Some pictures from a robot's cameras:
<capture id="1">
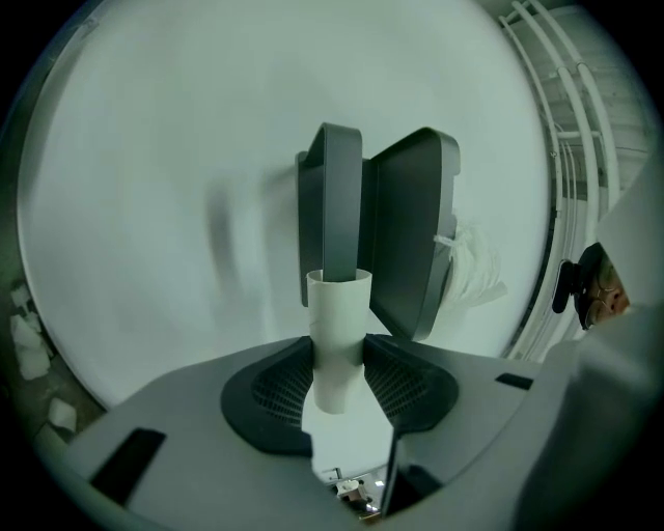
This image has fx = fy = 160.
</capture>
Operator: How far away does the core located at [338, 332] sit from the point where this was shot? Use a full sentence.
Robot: Looking through the camera, the core located at [338, 332] is about 8.1 cm away.
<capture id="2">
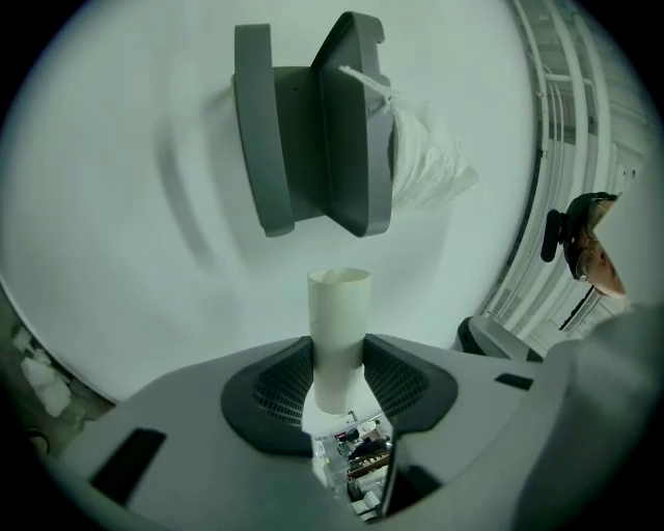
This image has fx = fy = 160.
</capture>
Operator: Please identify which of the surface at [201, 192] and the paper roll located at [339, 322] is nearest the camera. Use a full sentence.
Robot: Between the paper roll located at [339, 322] and the surface at [201, 192], the nearer to the camera turns out to be the paper roll located at [339, 322].
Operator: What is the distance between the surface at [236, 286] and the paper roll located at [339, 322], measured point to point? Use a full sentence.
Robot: Taking depth into account, the surface at [236, 286] and the paper roll located at [339, 322] are 15.6 cm apart.
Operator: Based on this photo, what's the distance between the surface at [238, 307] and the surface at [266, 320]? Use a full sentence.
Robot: Going straight from the surface at [238, 307] to the surface at [266, 320] covers 5.0 cm.
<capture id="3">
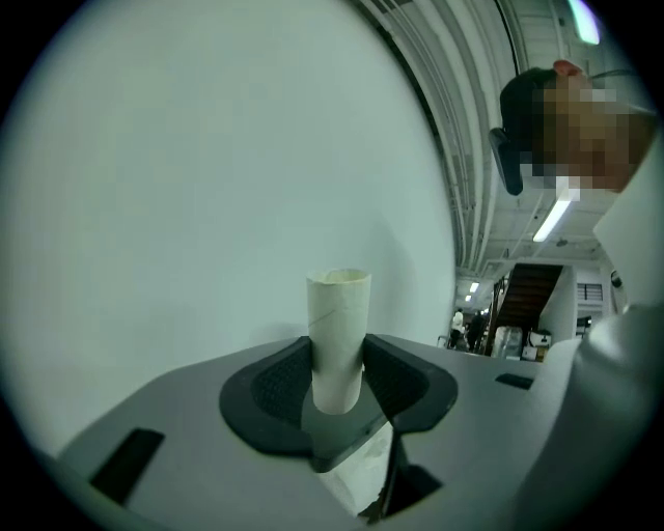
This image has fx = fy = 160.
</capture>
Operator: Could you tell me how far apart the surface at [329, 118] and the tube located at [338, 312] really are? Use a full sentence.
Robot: The Euclidean distance from the surface at [329, 118] to the tube located at [338, 312] measures 24.9 cm.
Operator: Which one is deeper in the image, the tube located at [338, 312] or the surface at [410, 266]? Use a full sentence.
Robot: Depth comparison of the surface at [410, 266] and the tube located at [338, 312]: the farther is the surface at [410, 266].
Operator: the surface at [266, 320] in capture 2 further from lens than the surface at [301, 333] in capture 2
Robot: no
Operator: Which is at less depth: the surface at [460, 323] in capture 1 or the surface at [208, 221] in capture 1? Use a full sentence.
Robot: Between the surface at [460, 323] in capture 1 and the surface at [208, 221] in capture 1, the one closer to the camera is the surface at [208, 221] in capture 1.
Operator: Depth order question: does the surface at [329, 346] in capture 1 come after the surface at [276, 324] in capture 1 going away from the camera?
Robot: no
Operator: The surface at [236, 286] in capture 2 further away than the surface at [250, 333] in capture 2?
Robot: no
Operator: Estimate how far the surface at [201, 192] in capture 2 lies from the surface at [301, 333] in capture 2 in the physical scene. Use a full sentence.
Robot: The distance from the surface at [301, 333] in capture 2 to the surface at [201, 192] in capture 2 is 26.1 cm.
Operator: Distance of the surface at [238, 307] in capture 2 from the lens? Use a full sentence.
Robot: The distance between the lens and the surface at [238, 307] in capture 2 is 19.8 cm.
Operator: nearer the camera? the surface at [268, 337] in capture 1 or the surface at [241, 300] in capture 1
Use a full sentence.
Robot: Between the surface at [268, 337] in capture 1 and the surface at [241, 300] in capture 1, the lens is nearest to the surface at [241, 300] in capture 1.
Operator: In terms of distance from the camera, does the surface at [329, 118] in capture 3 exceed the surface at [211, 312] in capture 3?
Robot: yes
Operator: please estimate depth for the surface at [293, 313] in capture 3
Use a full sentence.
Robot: The surface at [293, 313] in capture 3 has a depth from the camera of 15.7 cm.
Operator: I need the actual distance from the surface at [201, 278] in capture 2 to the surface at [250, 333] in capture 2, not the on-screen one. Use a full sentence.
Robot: Between the surface at [201, 278] in capture 2 and the surface at [250, 333] in capture 2, the distance is 12.1 cm.
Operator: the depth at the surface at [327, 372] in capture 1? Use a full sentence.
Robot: The estimated depth of the surface at [327, 372] in capture 1 from the camera is 9.1 cm.
